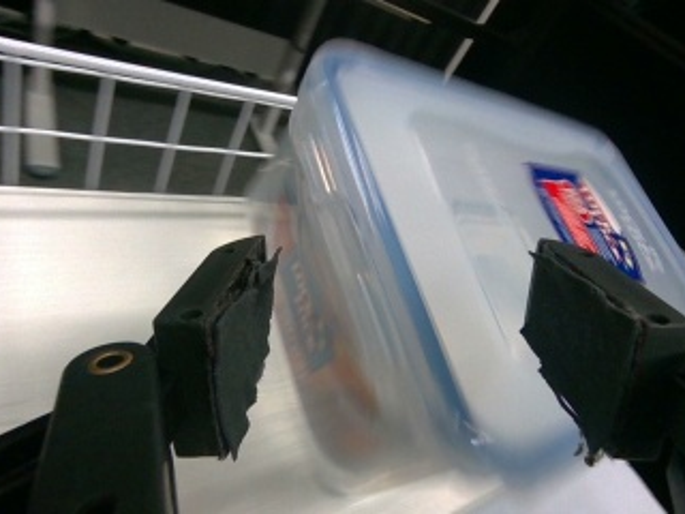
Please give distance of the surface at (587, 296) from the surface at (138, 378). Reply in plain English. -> Looks like 7.5 cm.
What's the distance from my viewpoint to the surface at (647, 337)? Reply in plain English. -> Around 6.8 cm.
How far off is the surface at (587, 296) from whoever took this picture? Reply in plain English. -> Looks like 8.2 cm.
